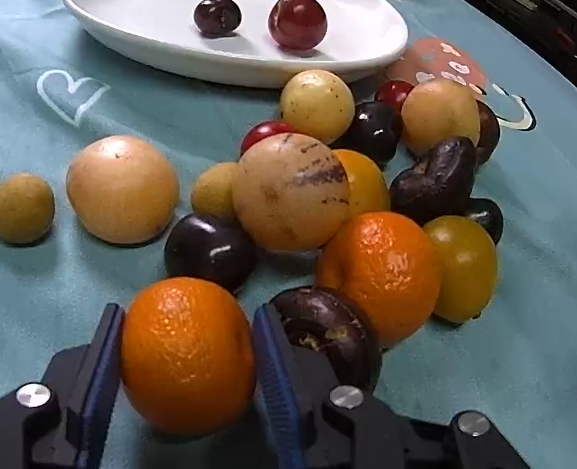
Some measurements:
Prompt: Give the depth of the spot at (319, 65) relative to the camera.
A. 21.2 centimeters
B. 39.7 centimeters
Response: A. 21.2 centimeters

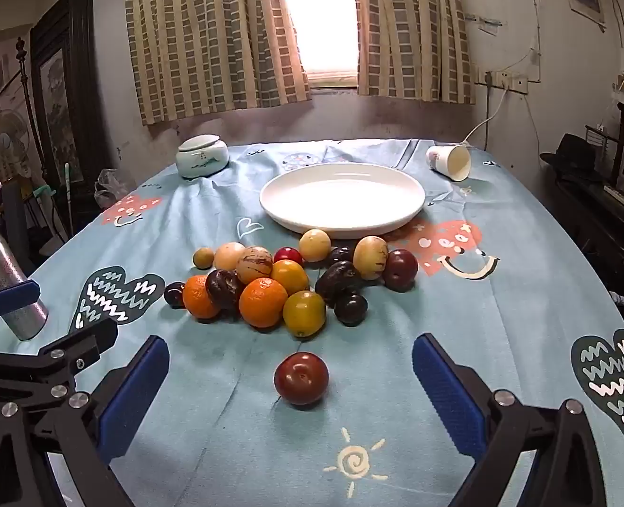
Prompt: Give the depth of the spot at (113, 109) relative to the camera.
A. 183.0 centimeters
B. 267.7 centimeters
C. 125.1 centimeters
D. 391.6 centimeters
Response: C. 125.1 centimeters

